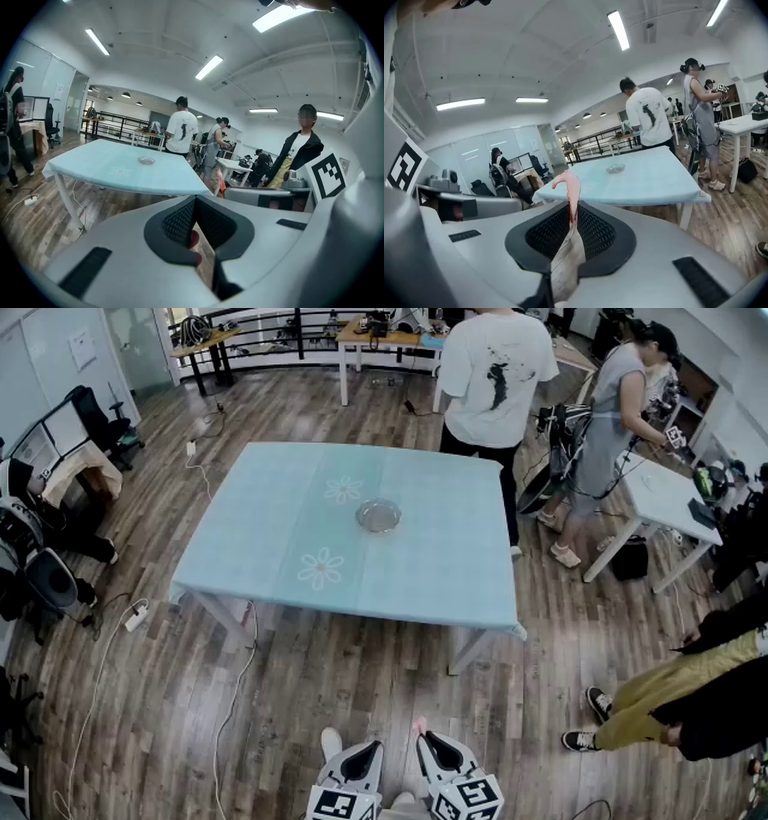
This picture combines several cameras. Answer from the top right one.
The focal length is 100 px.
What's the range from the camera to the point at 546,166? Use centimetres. around 387.0 centimetres
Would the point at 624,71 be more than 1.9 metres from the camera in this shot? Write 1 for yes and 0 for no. 1
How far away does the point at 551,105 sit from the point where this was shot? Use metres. around 4.470 metres
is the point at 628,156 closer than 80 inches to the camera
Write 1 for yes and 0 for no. 1
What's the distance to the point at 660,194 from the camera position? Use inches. around 14.3 inches
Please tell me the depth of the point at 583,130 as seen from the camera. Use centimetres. around 598.2 centimetres
